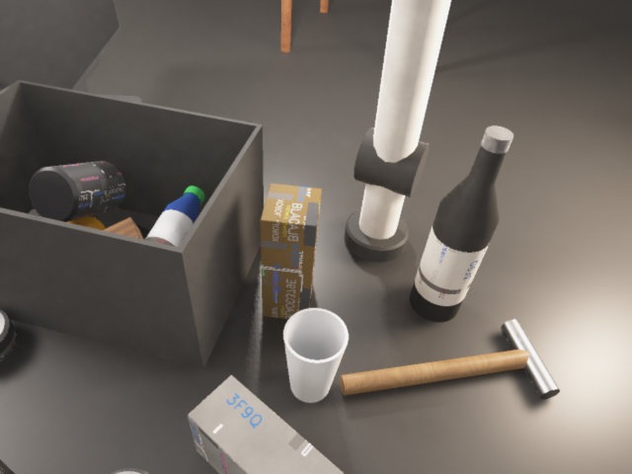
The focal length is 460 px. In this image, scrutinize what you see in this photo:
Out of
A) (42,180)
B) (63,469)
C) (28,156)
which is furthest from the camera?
(28,156)

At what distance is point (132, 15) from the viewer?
149.8cm

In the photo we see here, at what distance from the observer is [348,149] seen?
1016 millimetres

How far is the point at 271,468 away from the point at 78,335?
0.350 metres

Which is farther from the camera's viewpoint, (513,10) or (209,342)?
(513,10)

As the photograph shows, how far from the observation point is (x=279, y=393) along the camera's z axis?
0.596m

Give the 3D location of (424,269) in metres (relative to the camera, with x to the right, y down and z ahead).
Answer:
(0.152, 0.045, 0.654)

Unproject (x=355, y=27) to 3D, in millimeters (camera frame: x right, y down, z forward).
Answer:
(134, -703, 1556)

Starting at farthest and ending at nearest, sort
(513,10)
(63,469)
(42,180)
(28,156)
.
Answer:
(513,10) > (28,156) > (42,180) > (63,469)

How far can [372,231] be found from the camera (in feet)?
2.483

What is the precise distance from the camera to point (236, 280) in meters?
0.683

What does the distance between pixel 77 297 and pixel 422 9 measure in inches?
20.40

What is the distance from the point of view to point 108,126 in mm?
706

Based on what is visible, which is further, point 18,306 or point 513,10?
point 513,10

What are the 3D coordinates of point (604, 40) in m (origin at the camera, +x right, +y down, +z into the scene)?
(1.009, -0.685, 1.621)

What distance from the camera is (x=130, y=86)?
115.6 centimetres

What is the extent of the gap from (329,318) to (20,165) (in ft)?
1.788

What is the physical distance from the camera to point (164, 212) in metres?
0.647

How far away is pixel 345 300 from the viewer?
71.2 centimetres

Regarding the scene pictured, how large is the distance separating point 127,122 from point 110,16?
1.842 feet

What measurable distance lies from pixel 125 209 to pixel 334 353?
1.564 feet

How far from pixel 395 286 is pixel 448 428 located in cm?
23.0
